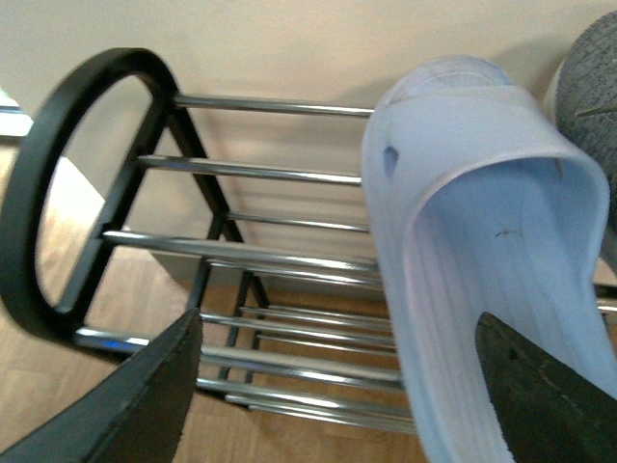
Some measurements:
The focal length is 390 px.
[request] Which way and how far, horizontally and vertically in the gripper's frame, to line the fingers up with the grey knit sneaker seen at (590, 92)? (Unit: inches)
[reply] 5.2 in to the right, 1.5 in up
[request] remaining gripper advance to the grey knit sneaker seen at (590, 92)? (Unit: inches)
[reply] 4.9 in
